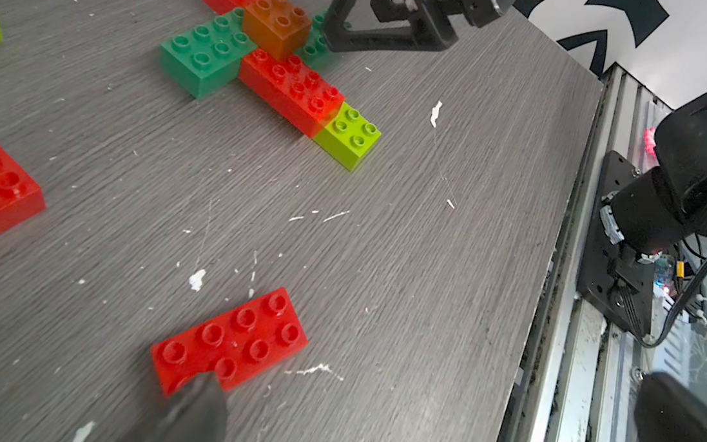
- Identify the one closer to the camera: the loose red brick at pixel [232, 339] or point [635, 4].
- The loose red brick at pixel [232, 339] is nearer the lens.
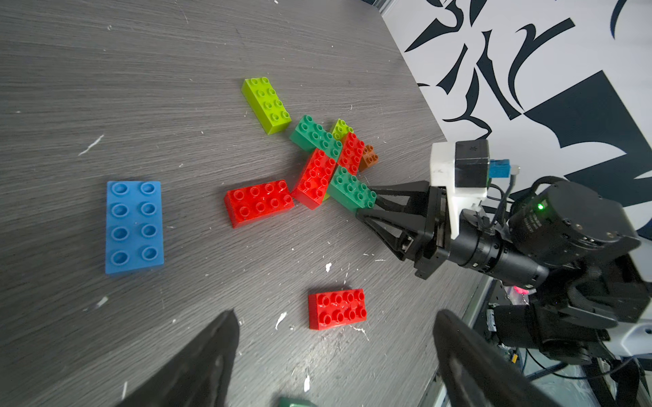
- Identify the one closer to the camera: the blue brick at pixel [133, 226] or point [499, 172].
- The blue brick at pixel [133, 226] is nearer the lens.
